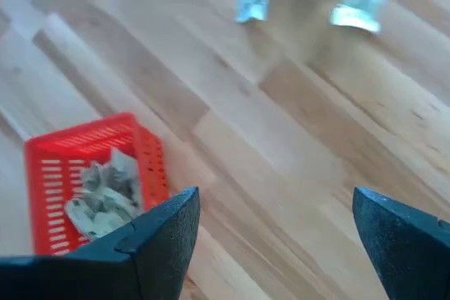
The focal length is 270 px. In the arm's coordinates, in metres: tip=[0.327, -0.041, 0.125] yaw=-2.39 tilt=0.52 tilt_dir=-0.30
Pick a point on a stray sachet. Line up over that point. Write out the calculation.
Stray sachet: pixel (354, 13)
Where the gripper would land: (309, 185)
Error right in the picture ≈ 0.042 m
Error up in the picture ≈ 0.143 m
Picture right, in the arm's axes = (cos(yaw), sin(yaw)) = (cos(-2.39), sin(-2.39)) = (-0.731, -0.683)
Picture up, in the arm's axes = (-sin(yaw), cos(yaw)) = (0.683, -0.731)
Move = error right * picture right + error up * picture up = 0.042 * (-0.731, -0.683) + 0.143 * (0.683, -0.731) = (0.067, -0.133) m
Target = tip + move = (0.327, -0.041) + (0.067, -0.133) = (0.394, -0.174) m
Distance to move = sqrt(0.067^2 + (-0.133)^2) = 0.149 m
Lined up already (within 0.02 m)? 0.149 >= 0.02, so no
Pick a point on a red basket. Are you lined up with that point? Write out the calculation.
Red basket: pixel (62, 151)
Where the gripper would land: (309, 185)
Error right in the picture ≈ -0.229 m
Error up in the picture ≈ 0.032 m
Picture right, in the arm's axes = (cos(yaw), sin(yaw)) = (cos(-2.39), sin(-2.39)) = (-0.731, -0.683)
Picture up, in the arm's axes = (-sin(yaw), cos(yaw)) = (0.683, -0.731)
Move = error right * picture right + error up * picture up = -0.229 * (-0.731, -0.683) + 0.032 * (0.683, -0.731) = (0.189, 0.133) m
Target = tip + move = (0.327, -0.041) + (0.189, 0.133) = (0.516, 0.092) m
Distance to move = sqrt(0.189^2 + 0.133^2) = 0.231 m
Lined up (within 0.02 m)? 0.231 >= 0.02, so no
